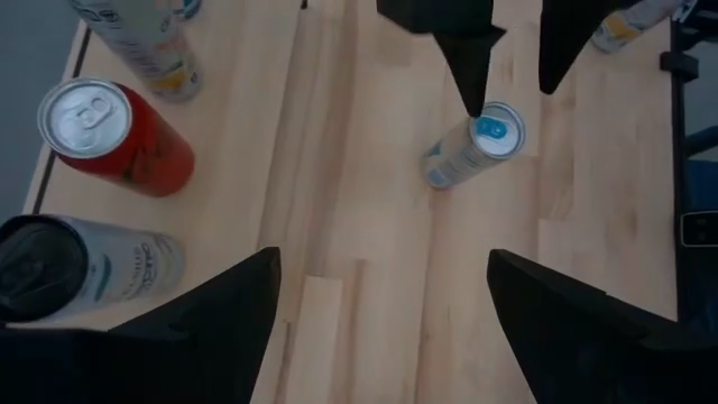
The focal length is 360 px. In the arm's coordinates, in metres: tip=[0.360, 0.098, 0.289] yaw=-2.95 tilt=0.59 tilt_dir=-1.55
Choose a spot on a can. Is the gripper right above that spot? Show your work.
Can: at (108, 134)
Where the gripper would land: (341, 285)
Offset right in the image: about -0.161 m
Offset up in the image: about 0.092 m
Image right, in the arm's axes = (cos(yaw), sin(yaw)) = (cos(-2.95), sin(-2.95)) = (-0.982, -0.190)
Image up, in the arm's axes = (-sin(yaw), cos(yaw)) = (0.190, -0.982)
Move = offset right * image right + offset up * image up = -0.161 * (-0.982, -0.190) + 0.092 * (0.190, -0.982) = (0.176, -0.060) m
Goal = tip + move = (0.360, 0.098) + (0.176, -0.060) = (0.536, 0.038) m
Length of the move = sqrt(0.176^2 + (-0.060)^2) = 0.186 m
Lined up (within 0.02 m)? 0.186 >= 0.02, so no
